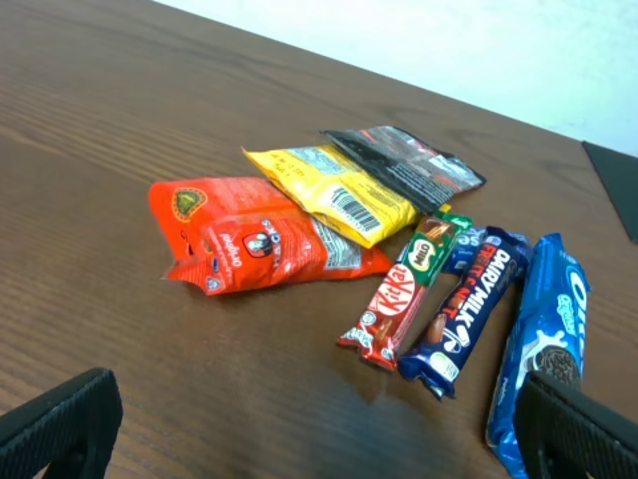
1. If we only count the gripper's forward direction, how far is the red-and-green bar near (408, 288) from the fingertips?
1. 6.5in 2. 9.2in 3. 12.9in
1. 6.5in
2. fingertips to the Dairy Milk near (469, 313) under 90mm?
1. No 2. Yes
1. No
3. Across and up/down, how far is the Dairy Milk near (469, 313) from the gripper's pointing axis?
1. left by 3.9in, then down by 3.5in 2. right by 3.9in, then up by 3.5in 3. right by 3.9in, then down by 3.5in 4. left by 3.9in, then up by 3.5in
3. right by 3.9in, then down by 3.5in
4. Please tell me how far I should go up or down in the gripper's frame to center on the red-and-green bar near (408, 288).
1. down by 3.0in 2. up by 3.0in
1. down by 3.0in
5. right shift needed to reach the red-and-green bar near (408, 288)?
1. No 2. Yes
2. Yes
